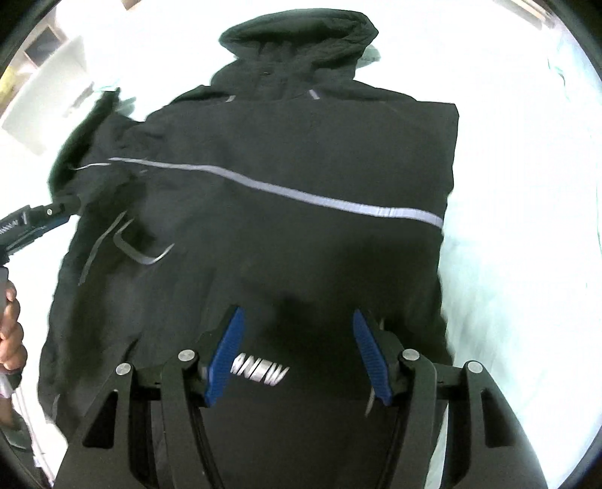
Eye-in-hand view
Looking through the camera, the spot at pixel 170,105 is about 30.3 centimeters away.
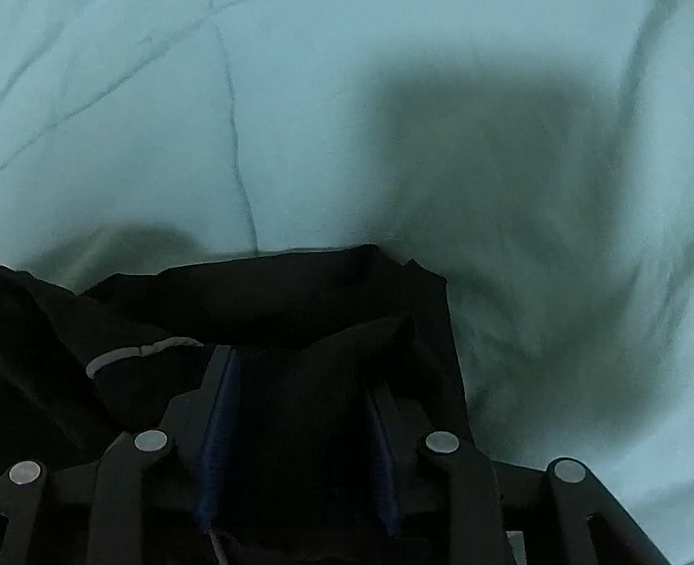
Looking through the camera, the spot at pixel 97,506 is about 5.7 centimeters away.
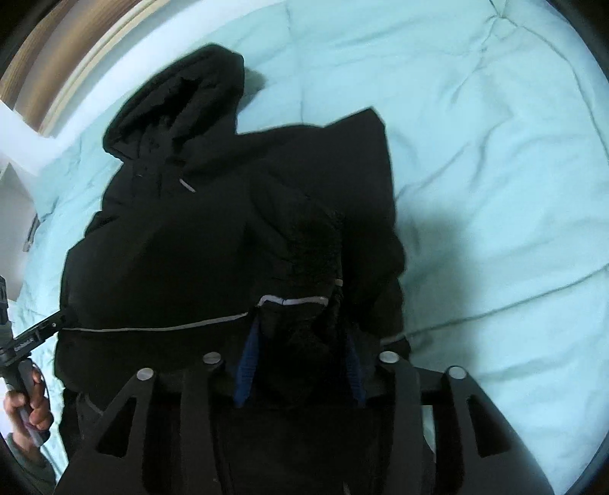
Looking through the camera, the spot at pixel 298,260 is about 12.3 centimeters away.
